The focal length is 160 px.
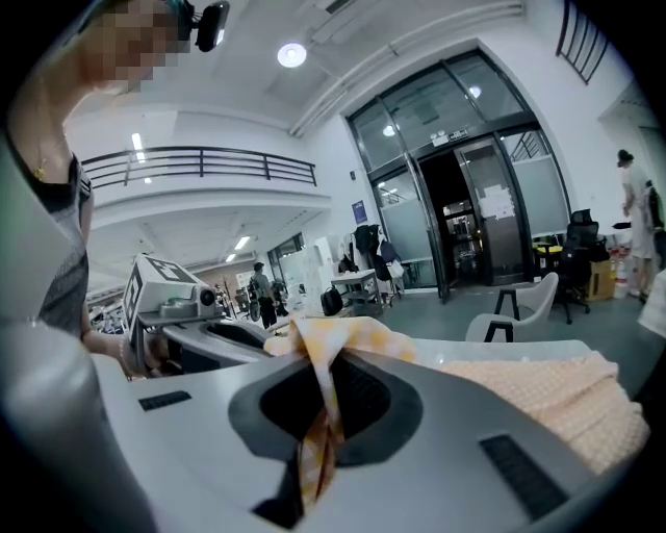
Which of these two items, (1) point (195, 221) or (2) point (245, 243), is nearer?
(1) point (195, 221)

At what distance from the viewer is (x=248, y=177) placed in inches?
94.00

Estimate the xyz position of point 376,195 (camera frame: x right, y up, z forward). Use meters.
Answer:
(0.915, 1.591, 3.044)

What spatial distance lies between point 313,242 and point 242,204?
7.112 feet

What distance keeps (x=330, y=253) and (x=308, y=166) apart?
2299mm

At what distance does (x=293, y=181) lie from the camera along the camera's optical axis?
3.11 m

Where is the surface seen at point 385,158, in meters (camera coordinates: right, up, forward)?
(1.087, 2.304, 2.732)

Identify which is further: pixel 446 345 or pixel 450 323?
pixel 450 323

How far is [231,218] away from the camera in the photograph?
9.790 feet

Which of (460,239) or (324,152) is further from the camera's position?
(324,152)

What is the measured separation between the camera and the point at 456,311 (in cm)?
175.6

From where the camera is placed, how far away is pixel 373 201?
2.97m

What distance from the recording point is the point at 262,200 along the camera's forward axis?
2571 mm

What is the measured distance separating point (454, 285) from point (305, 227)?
3.85 metres

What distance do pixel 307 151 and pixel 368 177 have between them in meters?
1.98

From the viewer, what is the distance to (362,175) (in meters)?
2.88

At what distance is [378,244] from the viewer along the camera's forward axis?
2670 mm

